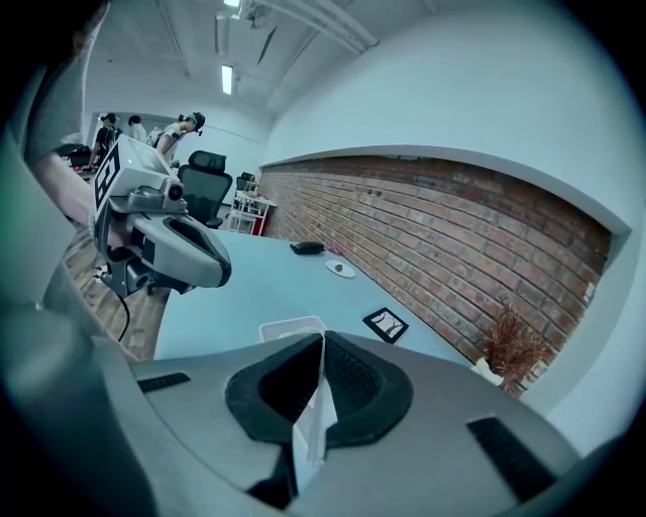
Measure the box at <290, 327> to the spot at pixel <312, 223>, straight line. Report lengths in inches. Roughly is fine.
It's about 46 inches.

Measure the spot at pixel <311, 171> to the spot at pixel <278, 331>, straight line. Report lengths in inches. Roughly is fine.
It's about 64 inches.

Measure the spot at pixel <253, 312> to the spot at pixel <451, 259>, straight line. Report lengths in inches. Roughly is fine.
It's about 28 inches.

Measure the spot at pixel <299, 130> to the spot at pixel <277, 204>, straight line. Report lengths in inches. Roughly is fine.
It's about 44 inches.

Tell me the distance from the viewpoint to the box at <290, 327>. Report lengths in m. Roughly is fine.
It's about 0.26 metres away.

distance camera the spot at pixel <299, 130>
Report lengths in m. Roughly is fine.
Approximately 1.65 metres.

